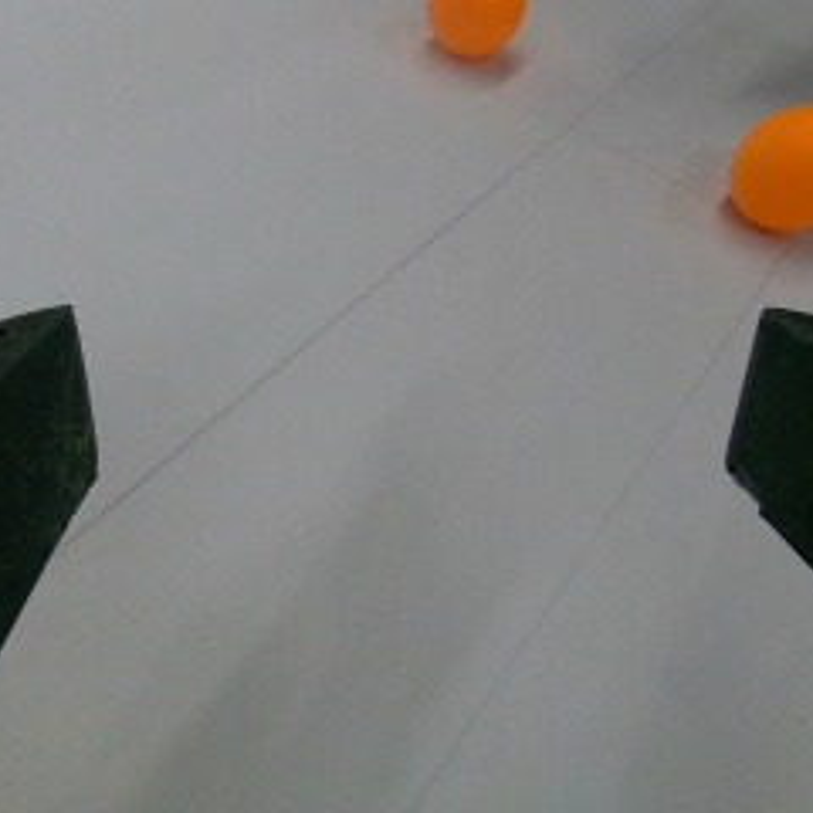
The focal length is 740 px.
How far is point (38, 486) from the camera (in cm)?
8.1
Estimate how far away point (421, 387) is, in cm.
20.2
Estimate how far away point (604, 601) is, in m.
0.17
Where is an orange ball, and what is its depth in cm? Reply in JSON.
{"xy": [801, 157], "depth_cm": 23.3}
